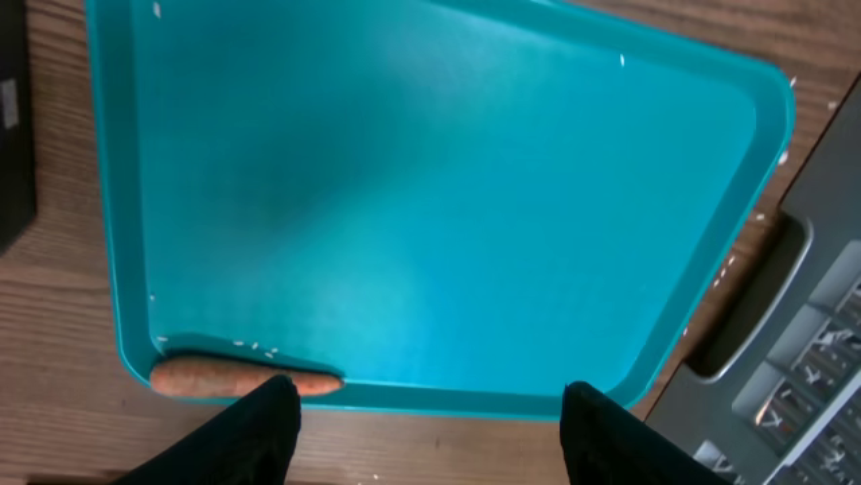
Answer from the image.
[request] What sign is the carrot's horizontal offset from centre if rightward counts as positive, negative or positive?
[reply] negative
[request] Which gripper side, right or left, should face away from the carrot for a sideways push, as the camera sees it?
[reply] right
